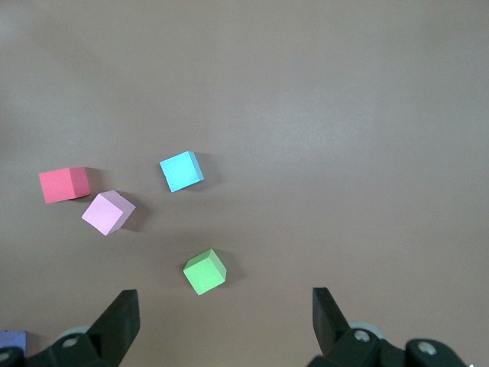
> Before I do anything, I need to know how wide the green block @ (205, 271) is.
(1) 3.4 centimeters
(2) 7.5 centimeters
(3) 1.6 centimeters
(2)
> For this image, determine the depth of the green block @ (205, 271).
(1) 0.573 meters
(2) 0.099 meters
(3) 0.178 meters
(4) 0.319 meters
(1)
